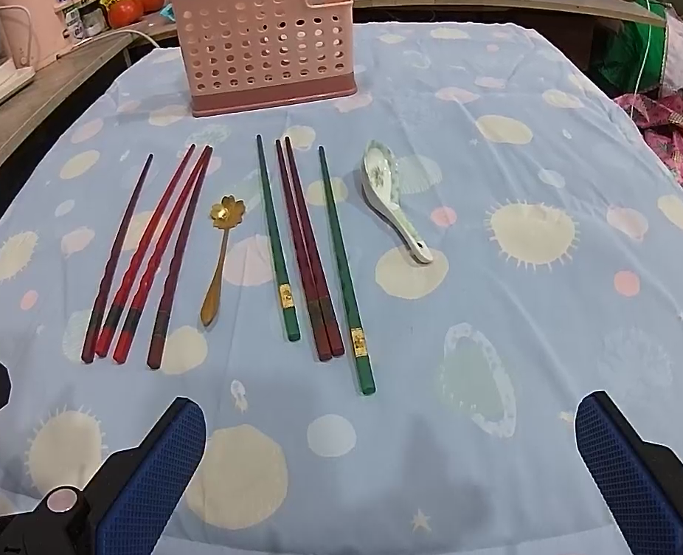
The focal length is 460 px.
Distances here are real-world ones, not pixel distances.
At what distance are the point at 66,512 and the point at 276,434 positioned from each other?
0.16 m

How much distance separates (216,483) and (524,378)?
16.8cm

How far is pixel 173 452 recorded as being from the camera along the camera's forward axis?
9.7 centimetres

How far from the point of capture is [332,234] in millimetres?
317

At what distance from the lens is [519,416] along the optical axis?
212 mm

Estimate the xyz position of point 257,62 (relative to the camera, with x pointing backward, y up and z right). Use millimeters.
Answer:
(-431, 220, -92)

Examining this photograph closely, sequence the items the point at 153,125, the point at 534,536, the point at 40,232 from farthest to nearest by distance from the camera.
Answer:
the point at 153,125 > the point at 40,232 > the point at 534,536

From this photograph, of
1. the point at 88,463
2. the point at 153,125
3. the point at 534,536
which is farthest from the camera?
the point at 153,125

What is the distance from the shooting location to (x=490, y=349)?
0.24m

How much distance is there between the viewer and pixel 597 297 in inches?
10.06

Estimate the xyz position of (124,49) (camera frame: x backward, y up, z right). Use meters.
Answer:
(-0.762, 0.450, -0.449)

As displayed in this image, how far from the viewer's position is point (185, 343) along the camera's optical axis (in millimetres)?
268

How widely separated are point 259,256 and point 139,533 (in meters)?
0.24

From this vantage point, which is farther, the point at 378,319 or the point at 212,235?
the point at 212,235

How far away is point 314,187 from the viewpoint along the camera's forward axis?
1.174 feet

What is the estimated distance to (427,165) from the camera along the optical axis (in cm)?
36.0

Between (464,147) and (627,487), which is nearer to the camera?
(627,487)

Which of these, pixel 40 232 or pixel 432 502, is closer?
pixel 432 502

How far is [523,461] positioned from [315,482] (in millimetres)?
100

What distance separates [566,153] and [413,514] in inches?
12.82

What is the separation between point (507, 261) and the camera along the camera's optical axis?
0.28 m

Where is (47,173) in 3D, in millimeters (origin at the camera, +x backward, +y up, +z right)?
(-444, 118, -347)

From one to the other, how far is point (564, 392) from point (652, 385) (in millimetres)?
57
